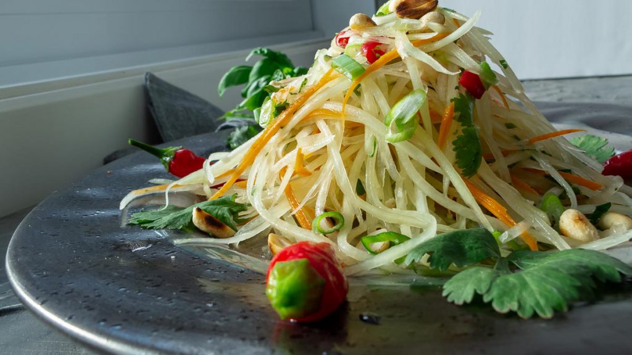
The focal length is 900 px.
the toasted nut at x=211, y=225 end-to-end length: 0.016 metres
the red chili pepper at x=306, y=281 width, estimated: 0.021 metres
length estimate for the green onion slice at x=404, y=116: 0.021 metres
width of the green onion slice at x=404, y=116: 0.011 metres
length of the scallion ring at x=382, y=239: 0.015 metres
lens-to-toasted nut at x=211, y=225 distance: 0.323 metres
